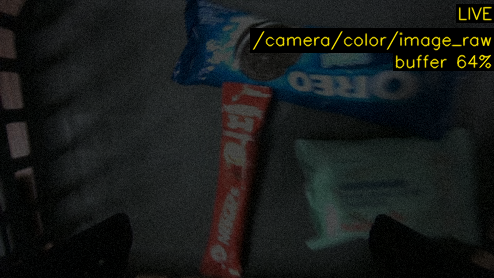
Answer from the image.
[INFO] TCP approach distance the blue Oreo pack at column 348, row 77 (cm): 10
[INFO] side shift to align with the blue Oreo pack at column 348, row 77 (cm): right: 7
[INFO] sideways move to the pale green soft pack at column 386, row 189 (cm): right: 10
